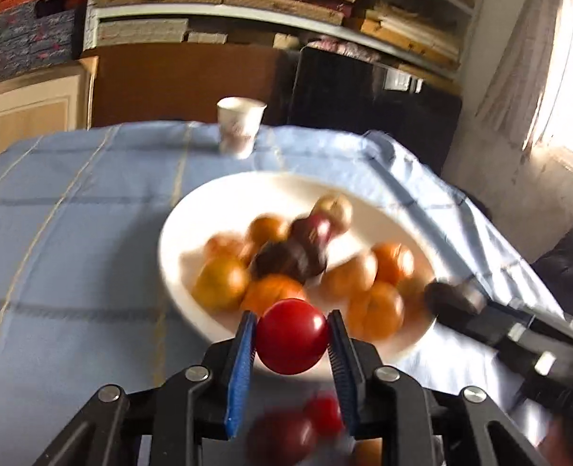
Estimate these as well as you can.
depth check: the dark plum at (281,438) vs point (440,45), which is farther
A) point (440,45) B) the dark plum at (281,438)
A

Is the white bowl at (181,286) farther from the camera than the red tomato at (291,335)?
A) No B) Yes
B

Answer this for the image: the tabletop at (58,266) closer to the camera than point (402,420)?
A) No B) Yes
A

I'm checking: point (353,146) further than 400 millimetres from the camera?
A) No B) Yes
B

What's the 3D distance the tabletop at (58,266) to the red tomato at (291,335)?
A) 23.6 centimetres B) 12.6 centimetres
A

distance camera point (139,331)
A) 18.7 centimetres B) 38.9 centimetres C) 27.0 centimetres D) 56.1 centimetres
A

